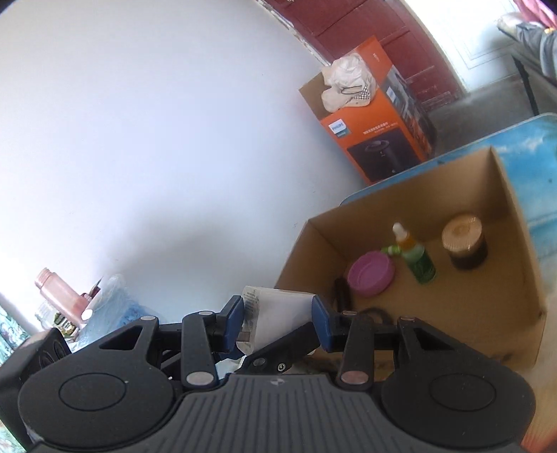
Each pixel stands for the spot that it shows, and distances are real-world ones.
how far apart the spot at pixel 440,45 and the spot at pixel 139,225
196.8 cm
How far back from the lens is the spot at pixel 97,379?
4.6 cm
Which of the spot at pixel 139,225 and the spot at pixel 369,330 is at the greater distance from the camera?
The spot at pixel 139,225
